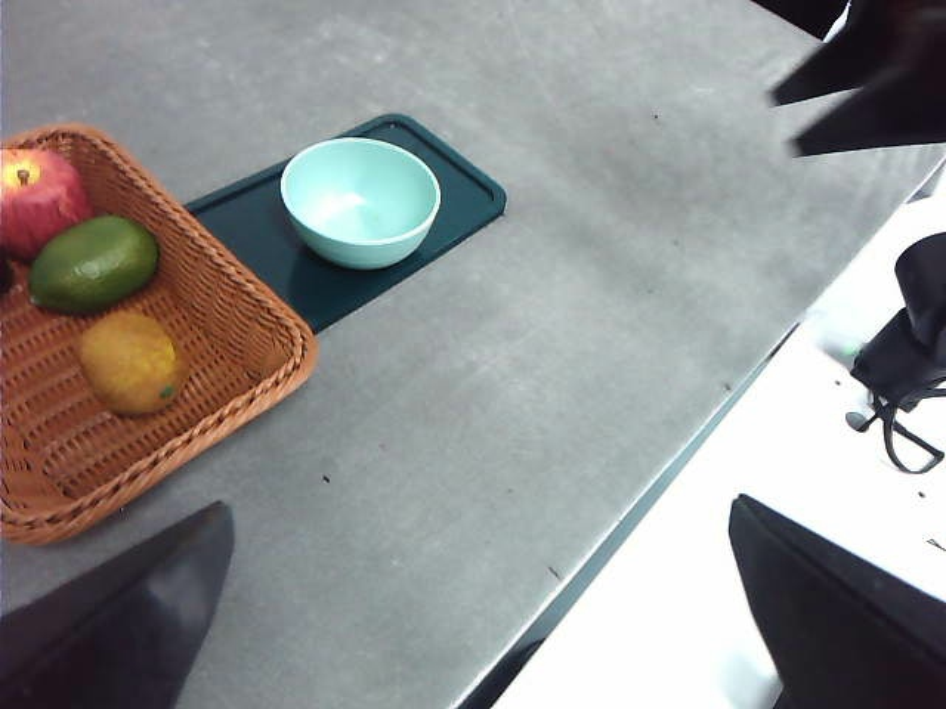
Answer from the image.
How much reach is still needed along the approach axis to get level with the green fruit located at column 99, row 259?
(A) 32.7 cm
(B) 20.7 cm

A

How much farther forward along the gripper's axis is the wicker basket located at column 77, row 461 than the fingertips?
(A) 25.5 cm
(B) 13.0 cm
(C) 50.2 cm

A

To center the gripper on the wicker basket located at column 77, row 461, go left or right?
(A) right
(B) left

B

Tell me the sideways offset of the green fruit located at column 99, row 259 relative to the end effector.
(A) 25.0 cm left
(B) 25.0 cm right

A

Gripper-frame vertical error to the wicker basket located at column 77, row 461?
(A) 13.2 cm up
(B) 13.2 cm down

B

